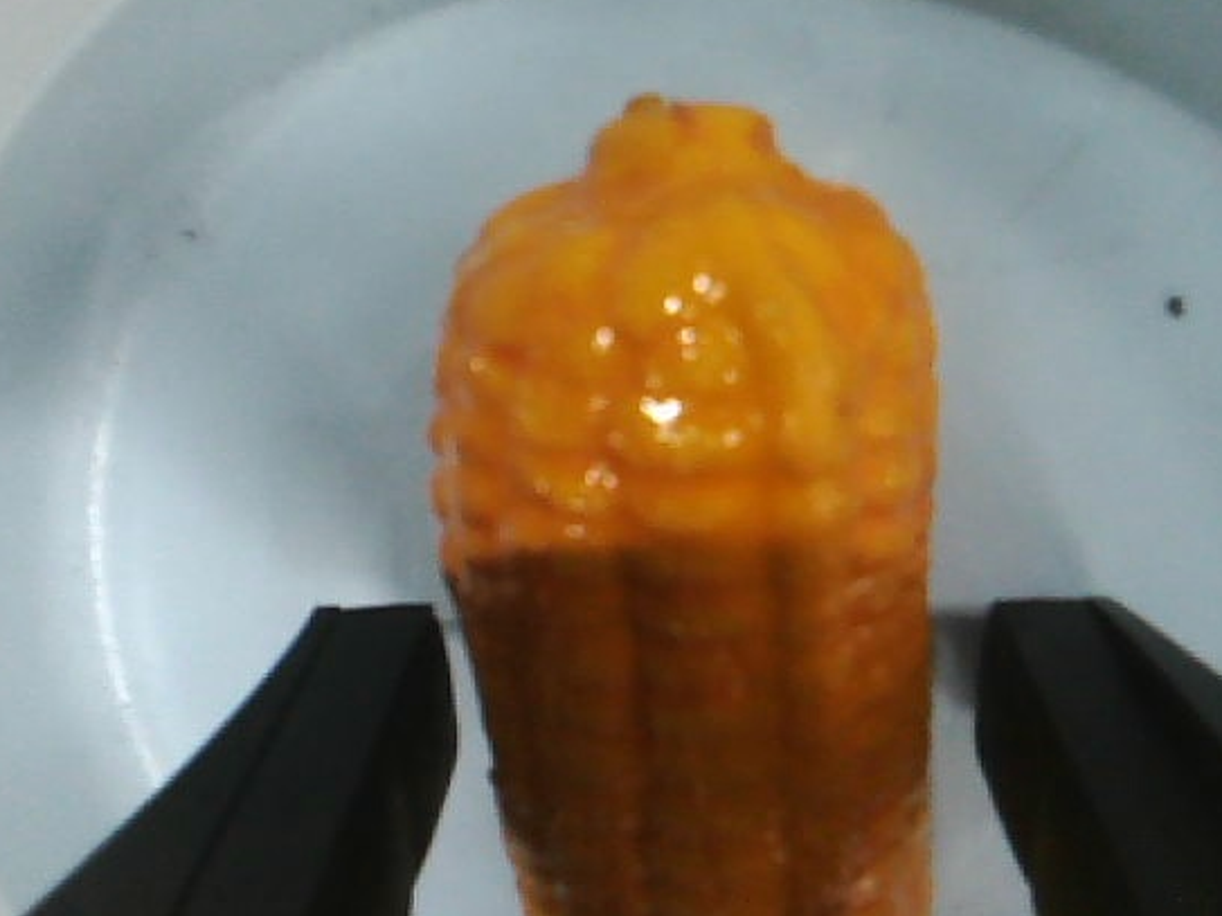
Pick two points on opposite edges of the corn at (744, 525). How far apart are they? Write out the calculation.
Actual size: about 4.5 cm
Edge pixels: (439, 525), (930, 525)
Apparent size = 930 - 439 = 491 px
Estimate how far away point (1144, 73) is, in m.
0.108
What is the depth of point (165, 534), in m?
0.143
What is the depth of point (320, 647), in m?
0.103
